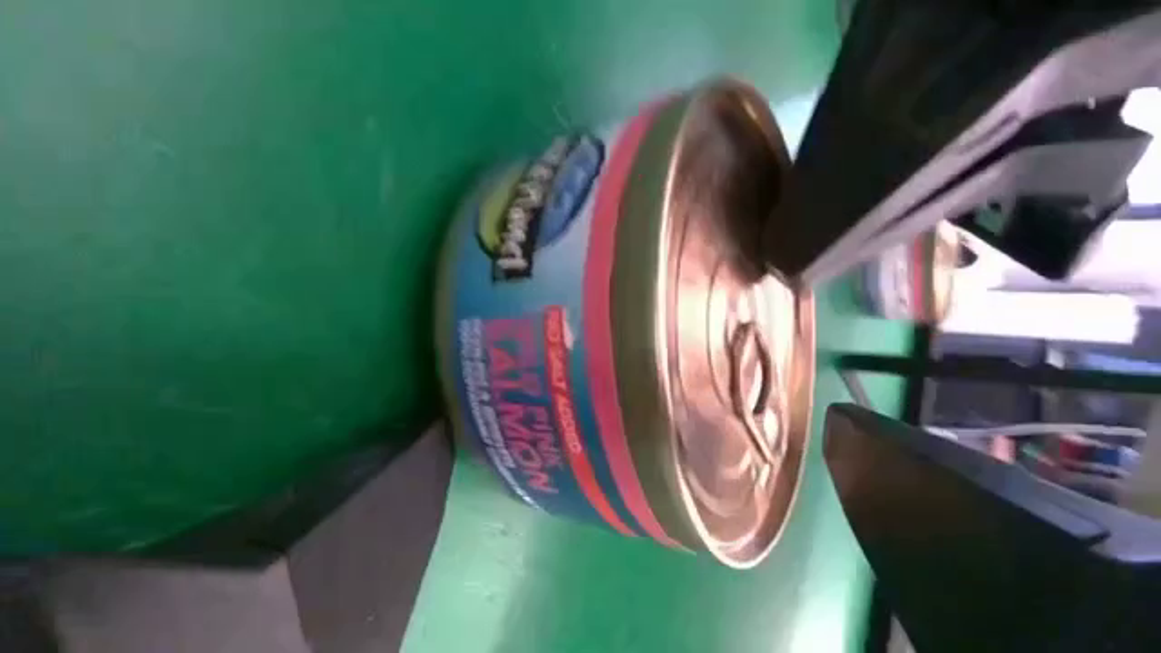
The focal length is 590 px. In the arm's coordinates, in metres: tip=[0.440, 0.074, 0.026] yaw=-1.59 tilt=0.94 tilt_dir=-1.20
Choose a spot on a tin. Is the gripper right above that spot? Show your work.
Tin: at (626, 336)
Where the gripper would land: (652, 428)
Error right in the image ≈ -0.024 m
Error up in the image ≈ 0.019 m
Image right, in the arm's axes = (cos(yaw), sin(yaw)) = (cos(-1.59), sin(-1.59)) = (-0.019, -1.000)
Image up, in the arm's axes = (-sin(yaw), cos(yaw)) = (1.000, -0.019)
Move = error right * image right + error up * image up = -0.024 * (-0.019, -1.000) + 0.019 * (1.000, -0.019) = (0.019, 0.024) m
Goal = tip + move = (0.440, 0.074) + (0.019, 0.024) = (0.459, 0.098) m
Distance to move = sqrt(0.019^2 + 0.024^2) = 0.031 m
Lined up (within 0.02 m)? 0.031 >= 0.02, so no
